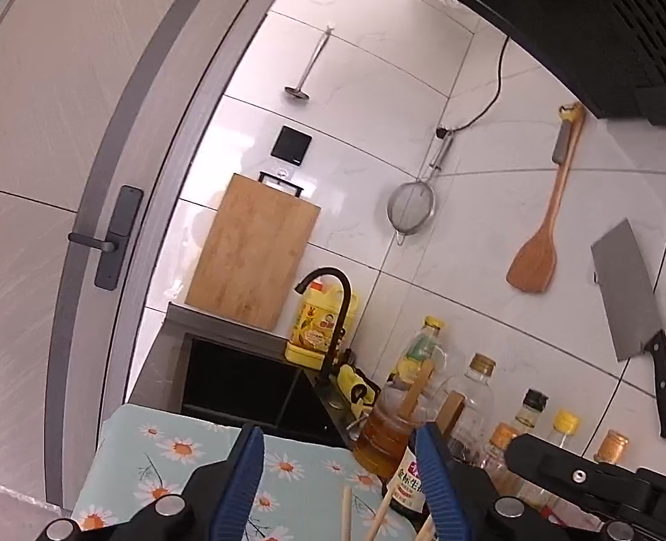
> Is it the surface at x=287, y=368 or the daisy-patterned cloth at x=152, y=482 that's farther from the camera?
The surface at x=287, y=368.
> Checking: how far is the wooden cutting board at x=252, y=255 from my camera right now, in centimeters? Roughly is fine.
101 cm.
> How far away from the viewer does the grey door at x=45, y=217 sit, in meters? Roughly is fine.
0.86 m.
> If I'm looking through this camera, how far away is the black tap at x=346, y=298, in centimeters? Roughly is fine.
94 cm.
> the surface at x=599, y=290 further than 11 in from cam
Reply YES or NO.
YES.
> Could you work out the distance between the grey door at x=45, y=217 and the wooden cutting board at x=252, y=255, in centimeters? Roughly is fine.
62 cm.
